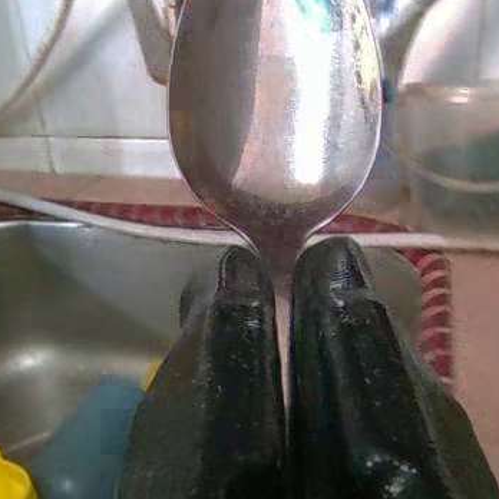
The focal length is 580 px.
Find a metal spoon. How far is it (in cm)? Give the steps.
Pixel: (274, 89)
Endpoints: (175, 157), (373, 157)
Apparent size = 373 - 175 = 198 px
True size ≈ 3.9 cm
Depth = focal length × true size / apparent size = 580 × 3.9 / 198 = 11.4 cm
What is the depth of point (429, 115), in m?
0.34
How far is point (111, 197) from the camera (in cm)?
49.9
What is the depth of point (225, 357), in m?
0.07
